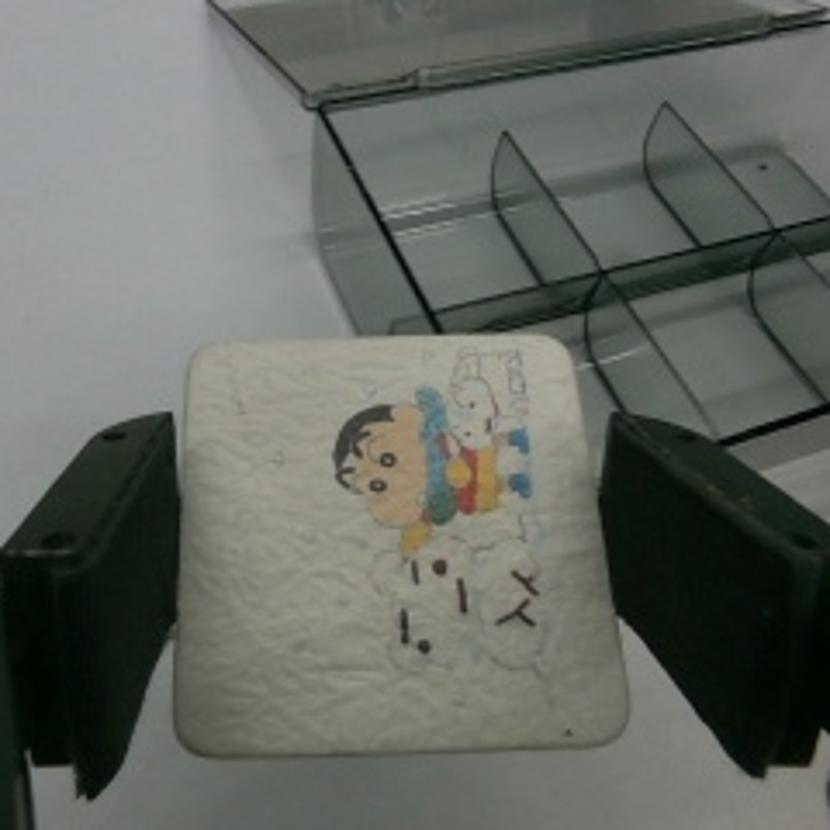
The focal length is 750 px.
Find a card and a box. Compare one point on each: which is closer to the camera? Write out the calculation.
Card: pixel (395, 627), depth ≈ 9.0 cm
Box: pixel (665, 181), depth ≈ 25.1 cm
Depths: 9.0 < 25.1
Closer: card
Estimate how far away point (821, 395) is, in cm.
21.5
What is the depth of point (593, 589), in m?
0.092
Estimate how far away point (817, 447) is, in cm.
17.9
